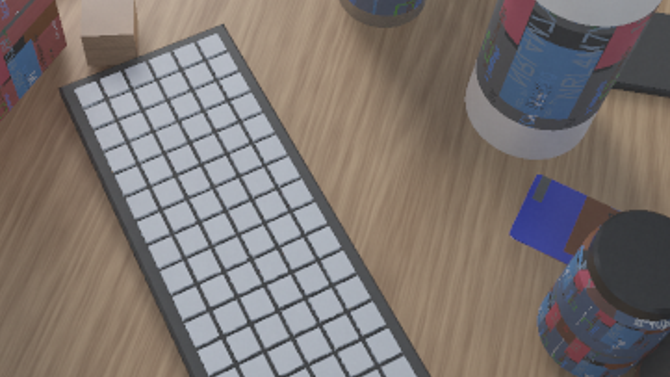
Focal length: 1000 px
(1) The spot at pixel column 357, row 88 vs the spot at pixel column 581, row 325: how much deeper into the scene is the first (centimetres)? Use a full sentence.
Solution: The depth of the spot at pixel column 357, row 88 exceeds that of the spot at pixel column 581, row 325 by 14.1 cm.
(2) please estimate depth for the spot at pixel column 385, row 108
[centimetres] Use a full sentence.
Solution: In camera coordinates, the spot at pixel column 385, row 108 has a depth of 71.9 cm.
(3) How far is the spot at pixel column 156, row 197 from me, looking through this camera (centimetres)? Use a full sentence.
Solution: In camera coordinates, the spot at pixel column 156, row 197 has a depth of 65.7 cm.
